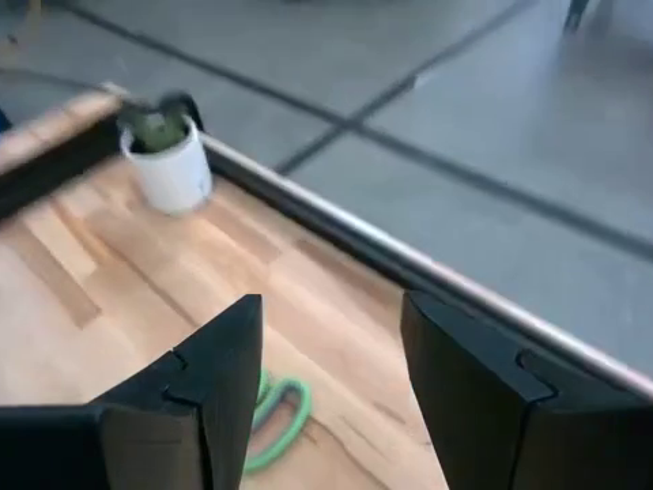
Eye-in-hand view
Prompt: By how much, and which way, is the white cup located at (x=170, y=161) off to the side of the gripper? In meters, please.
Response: About 0.135 meters to the left.

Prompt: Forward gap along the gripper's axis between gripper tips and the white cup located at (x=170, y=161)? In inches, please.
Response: 13.2 inches.

